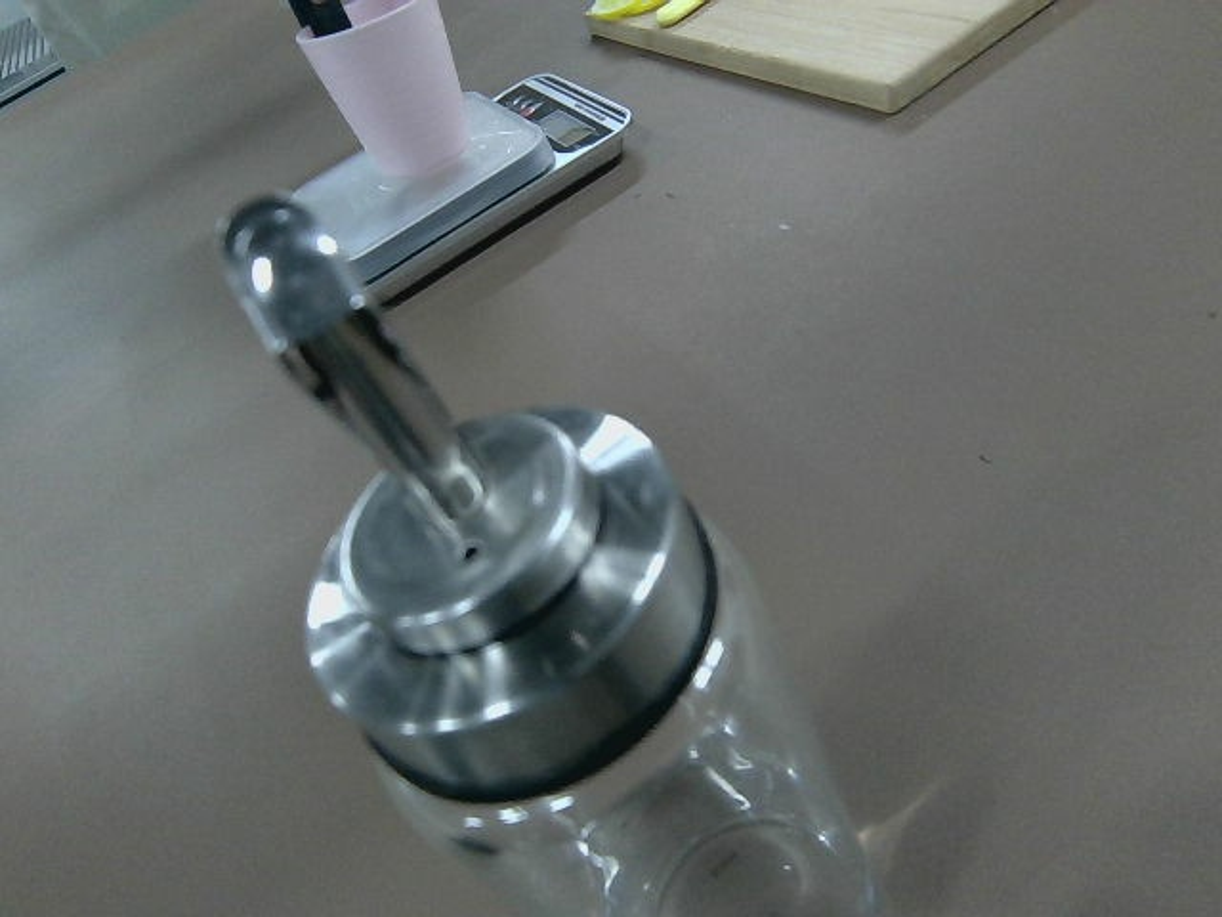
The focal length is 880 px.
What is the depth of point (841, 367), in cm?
34.8
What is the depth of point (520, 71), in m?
0.695
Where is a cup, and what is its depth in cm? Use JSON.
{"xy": [388, 71], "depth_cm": 43.7}
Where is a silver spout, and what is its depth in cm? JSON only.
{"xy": [298, 291], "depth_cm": 8.4}
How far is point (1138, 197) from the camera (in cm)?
35.1
